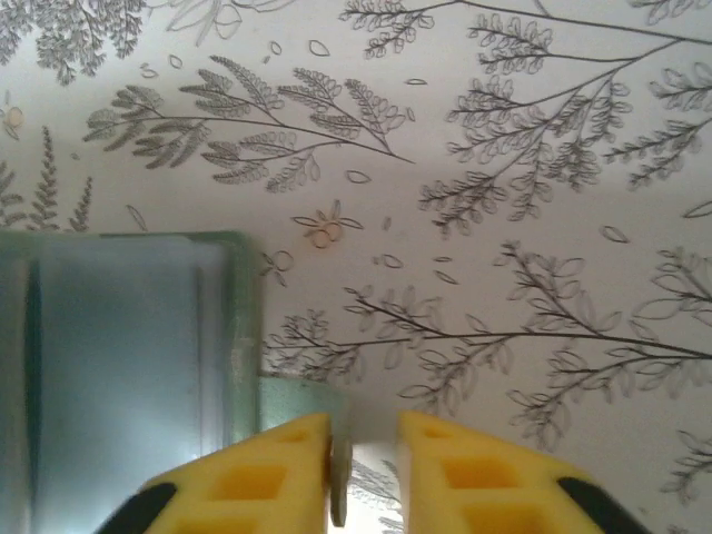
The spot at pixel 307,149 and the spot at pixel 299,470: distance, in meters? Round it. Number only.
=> 0.08
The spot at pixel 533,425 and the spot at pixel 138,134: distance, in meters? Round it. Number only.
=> 0.14
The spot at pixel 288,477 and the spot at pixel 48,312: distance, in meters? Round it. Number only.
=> 0.10
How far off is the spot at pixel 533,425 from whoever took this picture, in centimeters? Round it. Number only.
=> 10
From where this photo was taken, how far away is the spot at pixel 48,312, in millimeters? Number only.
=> 126
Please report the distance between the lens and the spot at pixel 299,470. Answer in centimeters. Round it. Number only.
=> 7
